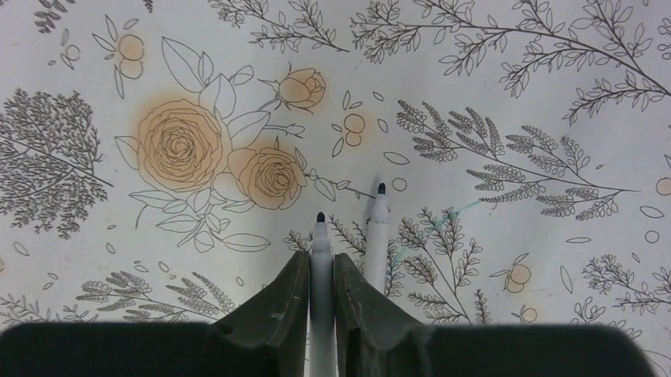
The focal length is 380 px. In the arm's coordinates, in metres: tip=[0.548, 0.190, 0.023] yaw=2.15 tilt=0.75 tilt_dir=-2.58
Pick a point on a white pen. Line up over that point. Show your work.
White pen: pixel (321, 259)
Spot straight below the gripper: (321, 261)
Error right in the picture ≈ 0.001 m
Error up in the picture ≈ 0.004 m
Picture right, in the arm's axes = (cos(yaw), sin(yaw)) = (cos(2.15), sin(2.15)) = (-0.547, 0.837)
Picture up, in the arm's axes = (-sin(yaw), cos(yaw)) = (-0.837, -0.547)
Move = error right × picture right + error up × picture up = 0.001 × (-0.547, 0.837) + 0.004 × (-0.837, -0.547) = (-0.004, -0.001) m
New position = tip + move = (0.548, 0.190) + (-0.004, -0.001) = (0.544, 0.189) m
Length of the move = √((-0.004)² + (-0.001)²) = 0.004 m
Lined up to begin with (within 0.02 m)? 0.004 < 0.02, so yes
